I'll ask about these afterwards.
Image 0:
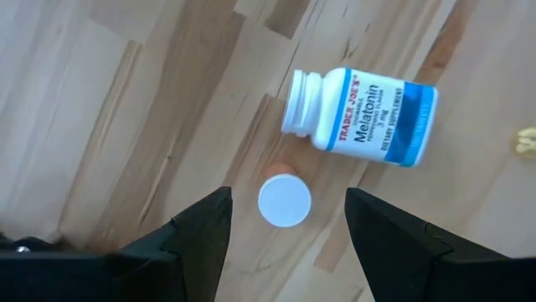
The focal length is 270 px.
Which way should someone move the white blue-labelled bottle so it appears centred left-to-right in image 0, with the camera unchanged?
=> Left.
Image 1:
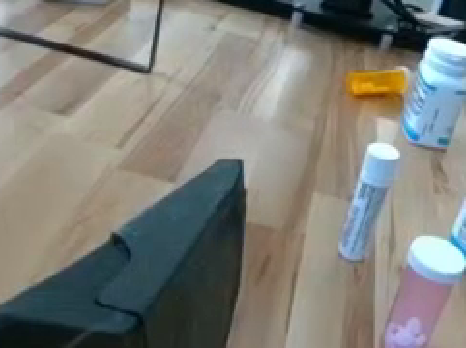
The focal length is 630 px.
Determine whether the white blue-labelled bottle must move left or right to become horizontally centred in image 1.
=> Left.
